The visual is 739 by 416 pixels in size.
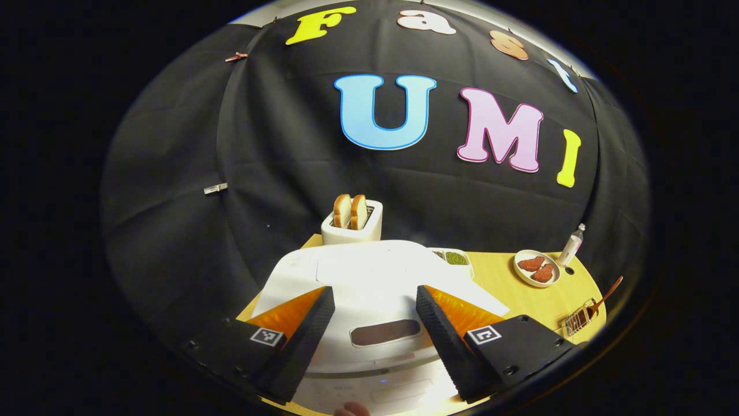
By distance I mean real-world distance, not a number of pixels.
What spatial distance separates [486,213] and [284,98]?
0.864 meters

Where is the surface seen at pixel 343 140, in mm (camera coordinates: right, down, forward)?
(-90, -260, 553)

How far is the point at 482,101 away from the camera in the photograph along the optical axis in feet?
1.370

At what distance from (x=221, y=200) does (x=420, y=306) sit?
2.642 feet

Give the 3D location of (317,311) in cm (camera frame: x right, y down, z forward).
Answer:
(-3.6, 7.8, 10.5)

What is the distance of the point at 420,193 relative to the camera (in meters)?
0.585

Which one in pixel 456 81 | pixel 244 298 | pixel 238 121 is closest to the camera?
pixel 456 81

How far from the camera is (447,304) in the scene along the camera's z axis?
0.359ft

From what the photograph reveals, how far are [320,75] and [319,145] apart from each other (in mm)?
295

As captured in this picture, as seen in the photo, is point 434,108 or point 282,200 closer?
point 434,108

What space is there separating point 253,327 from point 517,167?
2.504 feet

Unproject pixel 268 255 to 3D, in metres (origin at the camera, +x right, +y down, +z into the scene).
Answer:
(-0.495, 0.240, 0.773)

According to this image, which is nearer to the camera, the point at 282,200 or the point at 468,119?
the point at 468,119

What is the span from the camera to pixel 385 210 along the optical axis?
0.638 meters

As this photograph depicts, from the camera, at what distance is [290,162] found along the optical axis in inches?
23.44

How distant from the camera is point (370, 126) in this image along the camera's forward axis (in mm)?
521

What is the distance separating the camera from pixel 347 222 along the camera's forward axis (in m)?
0.445

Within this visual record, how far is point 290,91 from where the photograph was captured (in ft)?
1.557

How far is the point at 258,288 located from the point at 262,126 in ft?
2.857

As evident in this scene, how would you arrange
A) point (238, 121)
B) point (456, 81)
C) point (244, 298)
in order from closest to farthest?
point (456, 81) → point (238, 121) → point (244, 298)

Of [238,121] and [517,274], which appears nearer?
[517,274]

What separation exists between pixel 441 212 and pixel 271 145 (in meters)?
0.669

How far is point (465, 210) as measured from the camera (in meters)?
0.581
